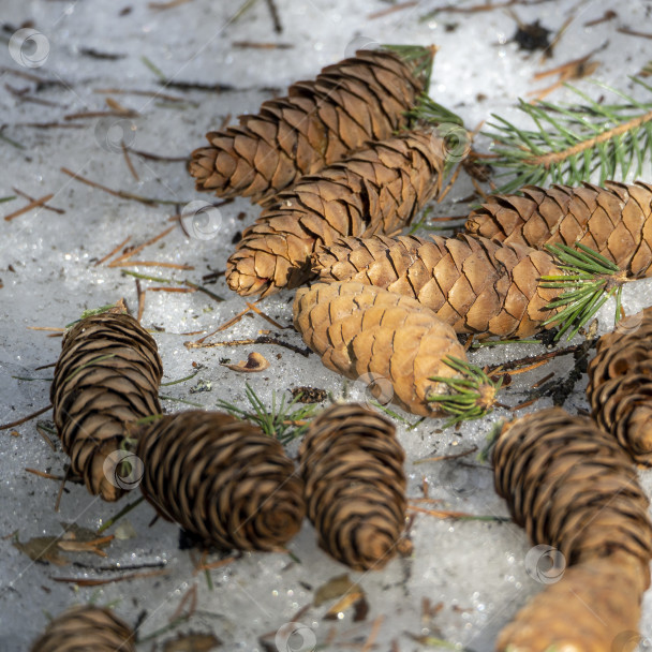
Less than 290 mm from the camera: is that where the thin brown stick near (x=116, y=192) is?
No.
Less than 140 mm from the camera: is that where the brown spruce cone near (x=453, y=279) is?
No.
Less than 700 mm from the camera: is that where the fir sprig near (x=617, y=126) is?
Yes.
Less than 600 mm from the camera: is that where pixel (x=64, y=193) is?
Yes.
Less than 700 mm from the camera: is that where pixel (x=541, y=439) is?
Yes.
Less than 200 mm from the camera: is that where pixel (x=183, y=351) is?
No.
